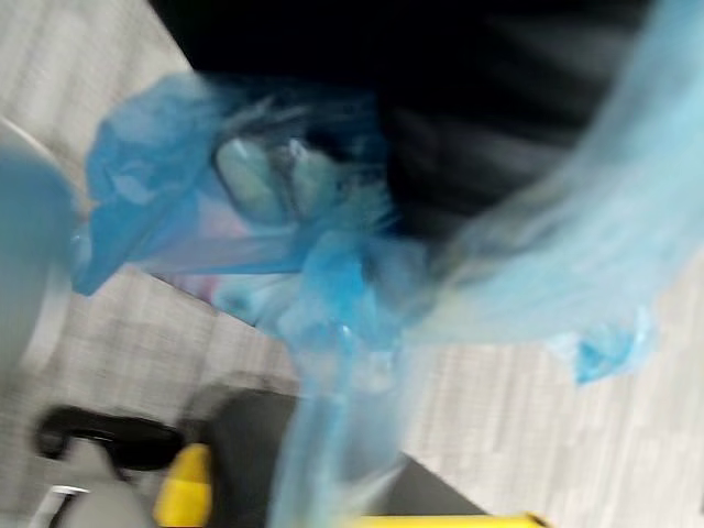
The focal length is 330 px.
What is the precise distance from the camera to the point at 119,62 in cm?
51.8

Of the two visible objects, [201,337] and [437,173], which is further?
[201,337]

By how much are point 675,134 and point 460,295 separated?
0.163 ft

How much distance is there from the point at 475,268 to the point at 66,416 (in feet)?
2.202

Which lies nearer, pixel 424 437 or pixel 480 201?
pixel 480 201

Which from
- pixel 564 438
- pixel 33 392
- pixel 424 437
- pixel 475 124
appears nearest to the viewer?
pixel 475 124

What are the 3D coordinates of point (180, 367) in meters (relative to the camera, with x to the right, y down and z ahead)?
(-0.309, 0.160, 0.568)

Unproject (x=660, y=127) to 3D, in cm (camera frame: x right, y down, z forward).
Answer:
(5.4, -2.6, 6.0)

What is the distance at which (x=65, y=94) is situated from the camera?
48.9cm

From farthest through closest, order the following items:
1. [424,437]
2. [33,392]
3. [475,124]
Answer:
[424,437]
[33,392]
[475,124]

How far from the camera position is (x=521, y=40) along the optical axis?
49 millimetres

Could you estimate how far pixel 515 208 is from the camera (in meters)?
0.069

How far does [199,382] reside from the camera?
0.581 metres

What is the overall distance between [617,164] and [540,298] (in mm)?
34

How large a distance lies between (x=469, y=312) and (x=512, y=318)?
13 mm

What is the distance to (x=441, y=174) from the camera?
67mm

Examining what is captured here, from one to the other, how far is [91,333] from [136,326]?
5.9 cm

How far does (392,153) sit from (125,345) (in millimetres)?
617

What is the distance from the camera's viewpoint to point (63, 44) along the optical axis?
0.483 m

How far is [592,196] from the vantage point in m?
0.069

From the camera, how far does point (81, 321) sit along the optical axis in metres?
0.506

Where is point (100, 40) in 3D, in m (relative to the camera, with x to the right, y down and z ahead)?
(-0.401, -0.357, 0.505)
